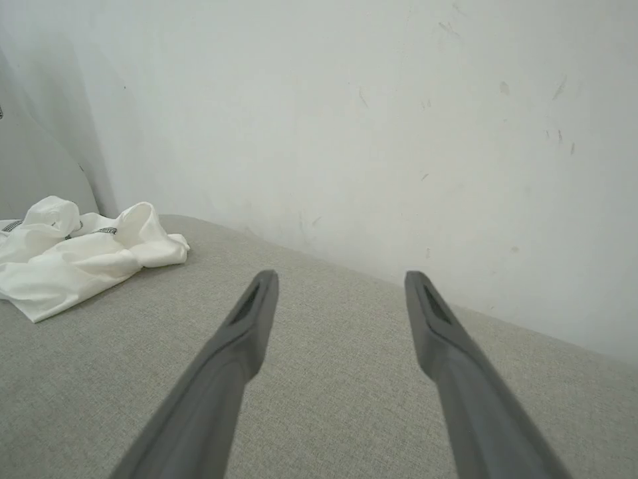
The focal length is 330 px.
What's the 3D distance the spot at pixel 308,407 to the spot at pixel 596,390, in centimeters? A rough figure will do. I get 27 cm.
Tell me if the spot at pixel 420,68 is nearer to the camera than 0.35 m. no
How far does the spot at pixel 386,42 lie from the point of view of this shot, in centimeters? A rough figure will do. It's about 46 cm away.
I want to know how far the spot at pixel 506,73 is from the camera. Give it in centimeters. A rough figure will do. Roughly 39 cm from the viewpoint.
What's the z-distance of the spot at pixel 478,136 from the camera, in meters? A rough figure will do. I'd say 0.44 m.
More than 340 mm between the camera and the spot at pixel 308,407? no
